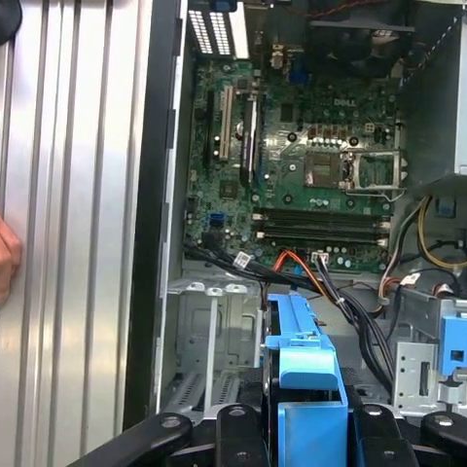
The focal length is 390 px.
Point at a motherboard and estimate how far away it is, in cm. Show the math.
Pixel: (296, 164)
Opposite edges: (190, 157), (400, 176)
Size in the image = sqrt((400 - 190)^2 + (176 - 157)^2) = 211 px
Actual size ≈ 24.6 cm
Depth = focal length * actual size / size in the image = 390 * 24.6 / 211 = 45.5 cm
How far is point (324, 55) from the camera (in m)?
0.39
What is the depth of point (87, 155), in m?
0.48
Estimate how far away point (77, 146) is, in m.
0.48
